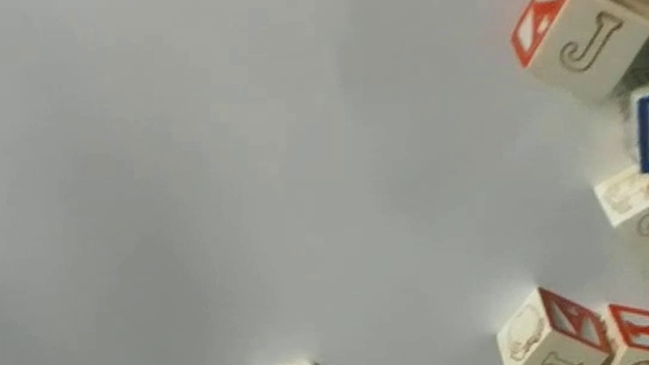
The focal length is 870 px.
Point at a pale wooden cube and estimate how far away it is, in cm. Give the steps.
Pixel: (578, 37)
Endpoints: (527, 7), (626, 70)
Size in pixels = sqrt((626 - 527)**2 + (70 - 7)**2) = 117 px
True size ~ 3.8 cm
Distance from the camera = focal length * true size / size in pixels = 870 * 3.8 / 117 = 28.3 cm
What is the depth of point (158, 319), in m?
0.372
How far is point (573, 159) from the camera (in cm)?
32.7
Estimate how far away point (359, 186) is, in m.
0.333
